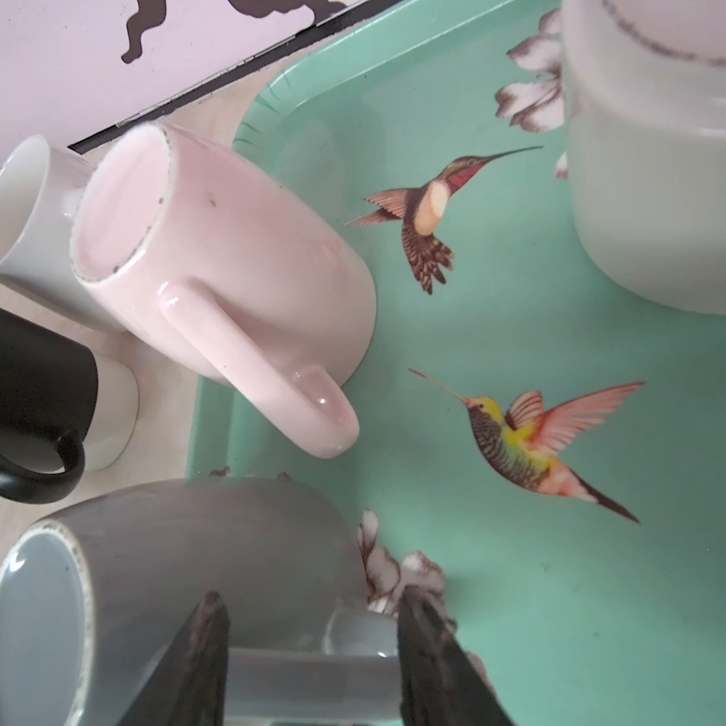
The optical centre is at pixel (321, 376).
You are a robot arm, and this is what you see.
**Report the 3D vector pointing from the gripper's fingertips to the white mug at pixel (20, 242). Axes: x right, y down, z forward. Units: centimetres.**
-14.7, -11.0, 12.8

